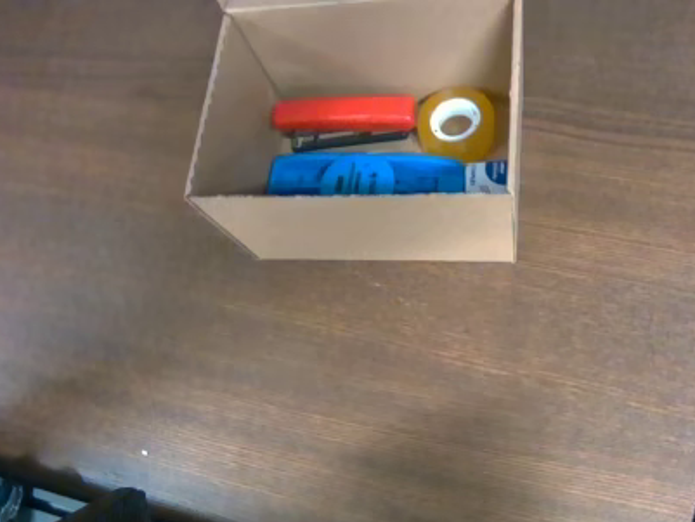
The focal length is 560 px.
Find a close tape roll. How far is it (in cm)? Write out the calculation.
Location: (456, 122)
Edge pixels: (418, 124), (494, 124)
Size in pixels = 494 − 418 = 76 px
Physical size ≈ 5.5 cm
Distance from the camera = focal length × physical size ÷ size in pixels = 560 × 5.5 ÷ 76 = 40.5 cm
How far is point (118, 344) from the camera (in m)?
0.425
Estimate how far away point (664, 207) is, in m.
0.384
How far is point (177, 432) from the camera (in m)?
0.398
